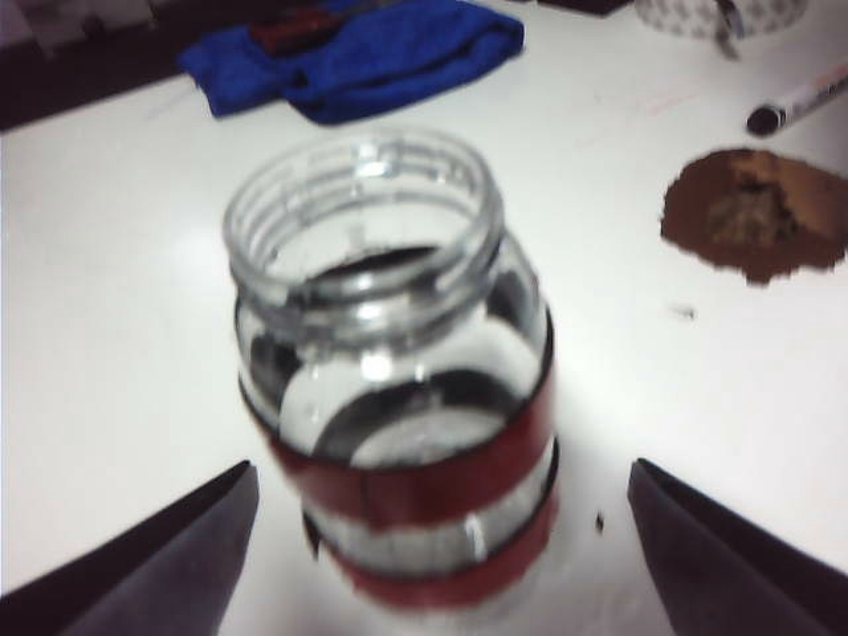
> how far to the blue cloth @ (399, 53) from the fingertips
Reply in plain English.
Looks like 36cm.
